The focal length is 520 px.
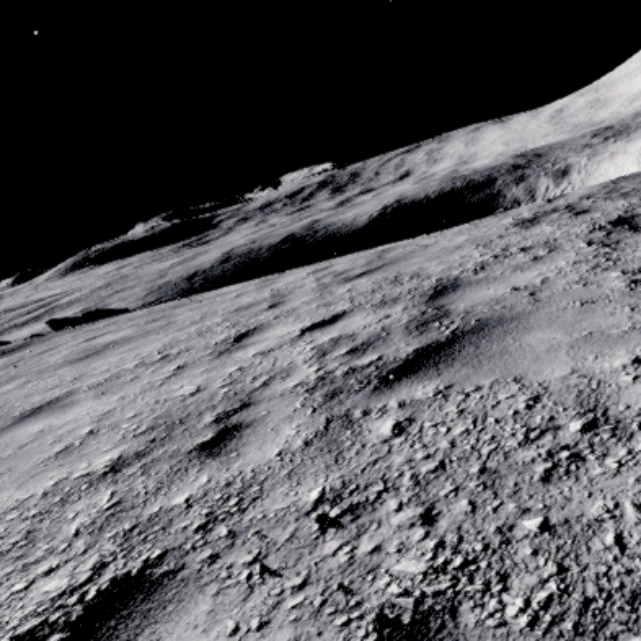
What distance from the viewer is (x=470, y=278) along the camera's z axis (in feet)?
16.7

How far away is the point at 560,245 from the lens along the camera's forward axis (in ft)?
17.3

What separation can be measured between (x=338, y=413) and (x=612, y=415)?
1.37 m

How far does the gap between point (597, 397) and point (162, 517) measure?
6.56 ft

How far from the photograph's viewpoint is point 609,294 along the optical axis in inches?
134

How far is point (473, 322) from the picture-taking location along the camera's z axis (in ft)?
12.0

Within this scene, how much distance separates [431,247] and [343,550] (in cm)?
659

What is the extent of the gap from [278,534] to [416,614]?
2.34 feet

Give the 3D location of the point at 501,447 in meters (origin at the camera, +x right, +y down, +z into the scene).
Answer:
(0.73, 0.52, 2.01)

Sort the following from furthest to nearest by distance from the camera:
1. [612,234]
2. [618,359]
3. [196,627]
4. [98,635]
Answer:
[612,234] > [618,359] > [98,635] > [196,627]

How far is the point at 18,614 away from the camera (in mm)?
1903

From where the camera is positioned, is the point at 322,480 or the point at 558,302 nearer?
the point at 322,480

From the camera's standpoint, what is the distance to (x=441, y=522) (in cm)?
167

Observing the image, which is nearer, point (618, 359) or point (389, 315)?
point (618, 359)

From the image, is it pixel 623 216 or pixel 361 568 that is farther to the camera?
pixel 623 216

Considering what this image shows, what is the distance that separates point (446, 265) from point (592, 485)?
4671mm

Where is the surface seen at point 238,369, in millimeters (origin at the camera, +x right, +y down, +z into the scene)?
(-678, 440, 4405)

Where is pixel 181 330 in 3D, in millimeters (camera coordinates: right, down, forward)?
(-1894, 191, 7335)

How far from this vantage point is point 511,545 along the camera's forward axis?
4.83 feet

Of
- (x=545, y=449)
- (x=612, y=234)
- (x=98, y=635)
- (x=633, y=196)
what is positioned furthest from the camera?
(x=633, y=196)

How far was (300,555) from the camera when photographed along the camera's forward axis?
5.68 feet

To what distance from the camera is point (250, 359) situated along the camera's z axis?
4610mm

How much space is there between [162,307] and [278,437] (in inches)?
396
